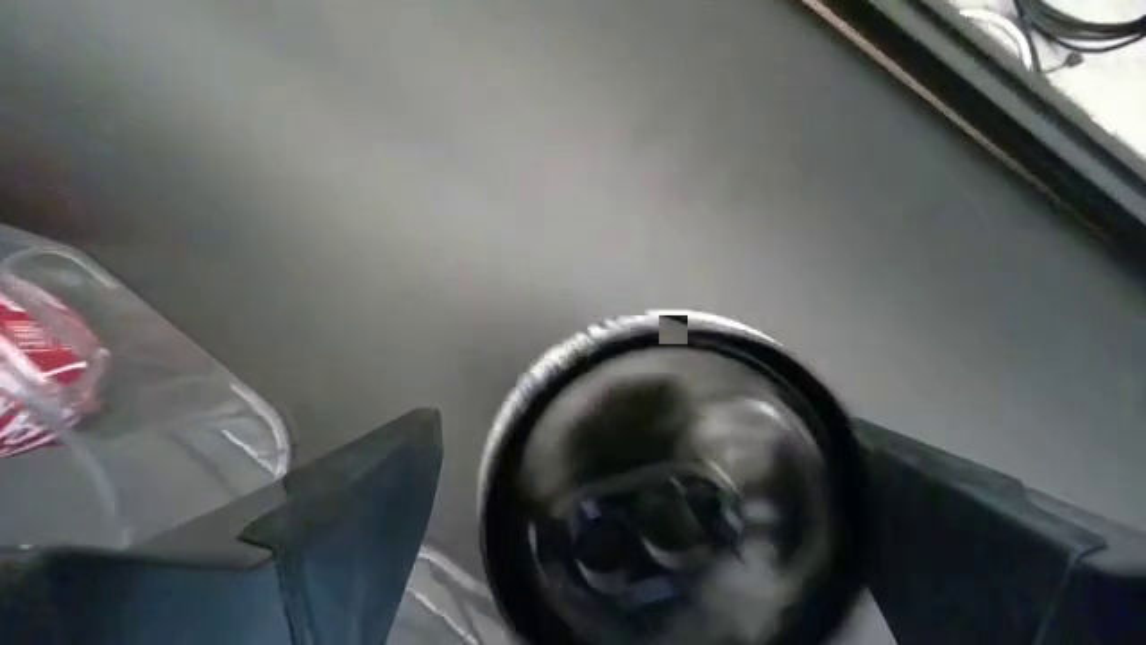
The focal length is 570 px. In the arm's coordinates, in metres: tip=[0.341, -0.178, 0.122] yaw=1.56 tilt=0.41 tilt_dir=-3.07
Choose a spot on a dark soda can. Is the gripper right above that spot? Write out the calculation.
Dark soda can: at (667, 470)
Where the gripper would land: (630, 422)
Offset right in the picture ≈ 0.002 m
Offset up in the picture ≈ -0.002 m
Picture right, in the arm's axes = (cos(yaw), sin(yaw)) = (cos(1.56), sin(1.56)) = (0.011, 1.000)
Picture up, in the arm's axes = (-sin(yaw), cos(yaw)) = (-1.000, 0.011)
Move = offset right * picture right + offset up * picture up = 0.002 * (0.011, 1.000) + (-0.002) * (-1.000, 0.011) = (0.002, 0.002) m
Target = tip + move = (0.341, -0.178) + (0.002, 0.002) = (0.343, -0.176) m
Length of the move = sqrt(0.002^2 + 0.002^2) = 0.003 m
Lined up (within 0.02 m)? 0.003 < 0.02, so yes
